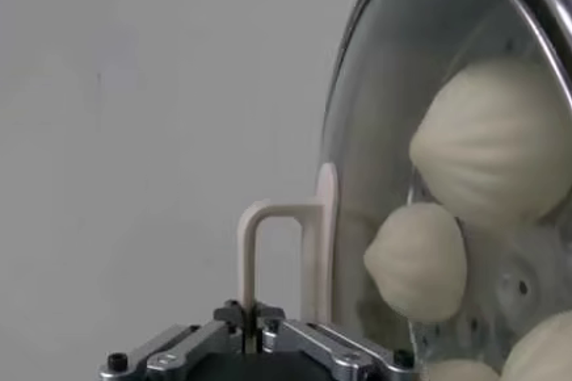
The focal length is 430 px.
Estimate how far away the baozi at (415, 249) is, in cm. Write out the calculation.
Actual span ≈ 7.4 cm
Endpoints: (415, 204), (415, 319)
Span in pixels = 319 - 204 = 115 px
Distance from the camera = focal length × actual span / span in pixels = 430 × 7.4 / 115 = 27.7 cm
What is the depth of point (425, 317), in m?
0.273
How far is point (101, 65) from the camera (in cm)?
52.6
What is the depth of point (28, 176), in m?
0.547
